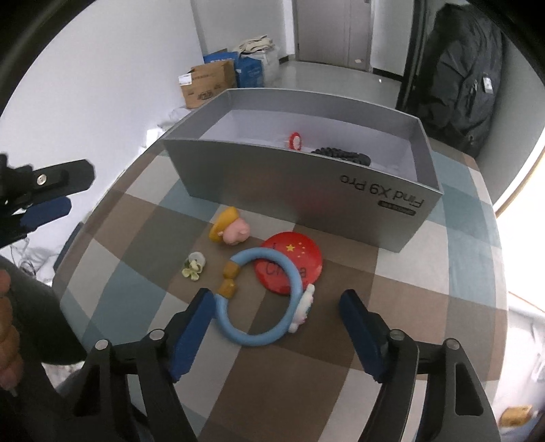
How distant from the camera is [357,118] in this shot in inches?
5.90

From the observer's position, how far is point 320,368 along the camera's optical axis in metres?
0.099

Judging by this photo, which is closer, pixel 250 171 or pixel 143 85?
pixel 250 171

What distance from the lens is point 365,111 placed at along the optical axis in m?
0.141

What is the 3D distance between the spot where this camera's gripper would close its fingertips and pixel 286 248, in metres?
0.029

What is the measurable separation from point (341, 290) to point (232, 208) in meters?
0.085

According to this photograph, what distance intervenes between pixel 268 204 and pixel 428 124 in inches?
17.10

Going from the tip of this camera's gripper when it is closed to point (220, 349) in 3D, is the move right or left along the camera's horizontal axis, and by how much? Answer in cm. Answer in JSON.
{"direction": "left", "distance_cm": 3.5}

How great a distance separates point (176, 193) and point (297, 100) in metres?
0.138

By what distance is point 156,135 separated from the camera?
803 millimetres

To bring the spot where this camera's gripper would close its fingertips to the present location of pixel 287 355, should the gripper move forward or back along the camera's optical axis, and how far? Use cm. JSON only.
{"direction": "back", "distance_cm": 2.5}

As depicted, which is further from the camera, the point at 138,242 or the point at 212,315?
the point at 138,242

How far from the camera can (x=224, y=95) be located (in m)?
0.163

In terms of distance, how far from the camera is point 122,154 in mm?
729

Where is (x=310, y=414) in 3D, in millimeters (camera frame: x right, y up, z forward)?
(18, -98, 83)

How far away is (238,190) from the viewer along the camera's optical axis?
14.2 cm

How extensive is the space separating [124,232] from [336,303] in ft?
0.612

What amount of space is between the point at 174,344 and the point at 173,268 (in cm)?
8.5

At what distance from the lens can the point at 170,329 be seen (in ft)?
0.230

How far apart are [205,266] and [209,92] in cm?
106.4

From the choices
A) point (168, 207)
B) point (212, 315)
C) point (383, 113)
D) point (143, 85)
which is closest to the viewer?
point (212, 315)

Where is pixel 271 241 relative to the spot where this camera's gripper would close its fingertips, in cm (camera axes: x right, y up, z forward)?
(-0.5, 3.3, 0.8)

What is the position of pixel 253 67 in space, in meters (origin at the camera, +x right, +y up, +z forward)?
(-0.148, 1.023, 0.960)

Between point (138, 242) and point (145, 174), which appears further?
point (145, 174)

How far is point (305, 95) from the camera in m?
0.150

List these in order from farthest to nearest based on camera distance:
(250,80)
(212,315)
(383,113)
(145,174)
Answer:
1. (250,80)
2. (145,174)
3. (383,113)
4. (212,315)

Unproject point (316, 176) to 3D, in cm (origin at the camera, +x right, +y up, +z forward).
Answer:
(2.0, 3.2, 10.6)
